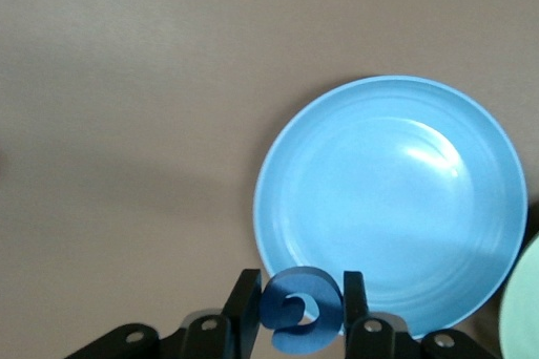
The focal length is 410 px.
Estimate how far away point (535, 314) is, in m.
0.323
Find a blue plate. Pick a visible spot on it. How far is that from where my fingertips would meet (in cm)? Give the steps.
Where the fingertips would meet: at (301, 305), depth ≈ 16.4 cm
Blue plate: at (392, 183), depth ≈ 31.1 cm
Forward = object depth - fingertip depth = 31.1 - 16.4 = 14.7 cm
Right of the fingertips ≈ 6.0 cm
Down from the fingertips ≈ -3.8 cm
Distance = √(forward² + right² + down²) = √(14.7² + 6.0² + (-3.8)²) = 16.3 cm
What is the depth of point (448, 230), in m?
0.316
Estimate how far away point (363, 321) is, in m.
0.118
